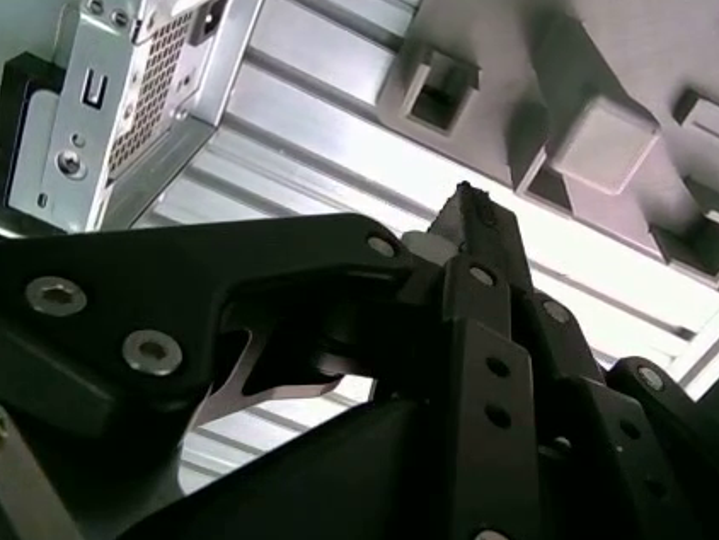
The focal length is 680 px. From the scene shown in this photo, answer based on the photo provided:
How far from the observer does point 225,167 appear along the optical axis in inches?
15.60

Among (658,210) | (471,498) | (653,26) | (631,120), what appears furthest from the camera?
(658,210)

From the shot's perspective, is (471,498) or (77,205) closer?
(471,498)

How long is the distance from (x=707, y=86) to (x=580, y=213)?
0.309 ft

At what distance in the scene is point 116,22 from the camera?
186 mm

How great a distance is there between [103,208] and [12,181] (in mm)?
27

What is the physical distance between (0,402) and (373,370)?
2.14 inches

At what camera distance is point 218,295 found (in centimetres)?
9.0

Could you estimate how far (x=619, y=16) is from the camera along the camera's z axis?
1.040 ft

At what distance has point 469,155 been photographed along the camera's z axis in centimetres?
36.8

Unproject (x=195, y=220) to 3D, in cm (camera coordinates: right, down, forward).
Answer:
(-9.8, -3.0, 41.8)

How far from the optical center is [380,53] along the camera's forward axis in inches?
13.77

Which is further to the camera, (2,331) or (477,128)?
(477,128)

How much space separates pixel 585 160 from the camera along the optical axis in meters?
0.215

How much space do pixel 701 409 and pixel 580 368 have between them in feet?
0.081

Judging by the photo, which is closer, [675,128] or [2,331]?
[2,331]

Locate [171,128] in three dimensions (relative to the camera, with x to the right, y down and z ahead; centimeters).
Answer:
(-9.2, -7.0, 34.2)

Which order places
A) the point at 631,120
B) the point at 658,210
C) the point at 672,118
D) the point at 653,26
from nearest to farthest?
the point at 631,120
the point at 653,26
the point at 672,118
the point at 658,210

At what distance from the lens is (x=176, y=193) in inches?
16.10

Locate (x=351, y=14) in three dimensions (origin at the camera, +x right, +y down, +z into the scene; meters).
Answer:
(-0.003, -0.129, 0.342)

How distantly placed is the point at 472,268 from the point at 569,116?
4.73 inches

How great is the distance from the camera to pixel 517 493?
0.071 metres

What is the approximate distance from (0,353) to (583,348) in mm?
88
